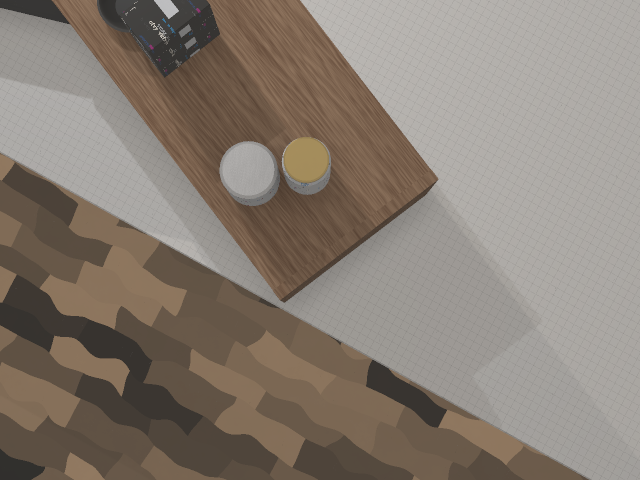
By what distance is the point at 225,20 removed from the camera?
184.1cm

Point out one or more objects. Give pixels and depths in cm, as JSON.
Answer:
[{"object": "jar", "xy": [306, 165], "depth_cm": 168.6}]

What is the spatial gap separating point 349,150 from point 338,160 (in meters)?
0.020

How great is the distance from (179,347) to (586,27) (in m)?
1.240

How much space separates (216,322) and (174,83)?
1.157 meters

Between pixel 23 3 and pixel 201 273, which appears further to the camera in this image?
pixel 201 273

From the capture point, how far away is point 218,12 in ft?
6.044

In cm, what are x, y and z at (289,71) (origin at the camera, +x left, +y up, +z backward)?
(4.1, 22.9, -183.7)

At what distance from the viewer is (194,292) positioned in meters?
2.928

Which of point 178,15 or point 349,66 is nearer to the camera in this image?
point 178,15

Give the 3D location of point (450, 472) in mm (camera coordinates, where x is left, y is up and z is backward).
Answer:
(-280, -499, -2904)

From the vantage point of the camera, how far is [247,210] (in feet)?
5.988

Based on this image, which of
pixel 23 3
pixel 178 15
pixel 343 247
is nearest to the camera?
pixel 178 15

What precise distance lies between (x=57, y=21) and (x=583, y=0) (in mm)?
807

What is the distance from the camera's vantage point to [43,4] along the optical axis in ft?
6.434

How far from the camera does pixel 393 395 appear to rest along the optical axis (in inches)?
114.75

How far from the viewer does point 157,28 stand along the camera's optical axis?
1667 mm

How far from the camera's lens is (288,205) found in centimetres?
182.6
